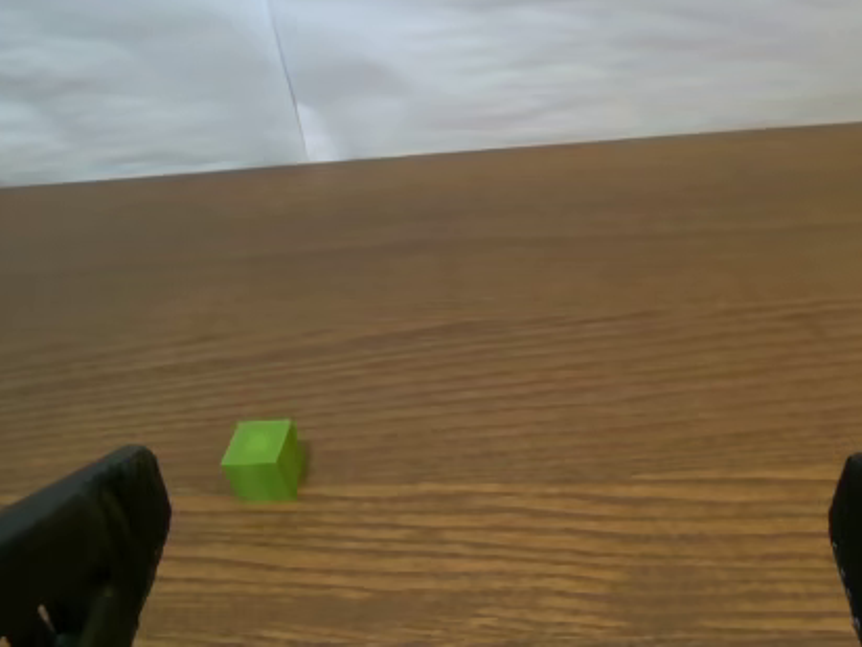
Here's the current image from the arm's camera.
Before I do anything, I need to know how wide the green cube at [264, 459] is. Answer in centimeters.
Looks like 3.6 cm.

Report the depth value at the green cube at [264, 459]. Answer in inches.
The depth is 12.0 in.

